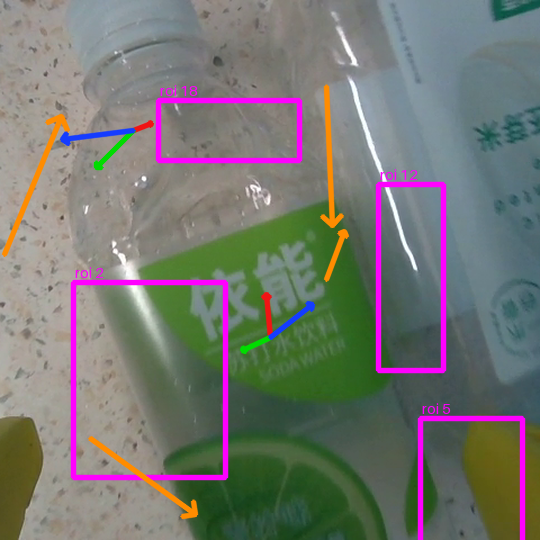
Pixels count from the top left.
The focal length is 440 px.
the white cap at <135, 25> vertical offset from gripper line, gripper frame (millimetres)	up 79
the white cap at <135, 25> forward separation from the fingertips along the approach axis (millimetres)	43
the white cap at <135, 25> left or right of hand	left
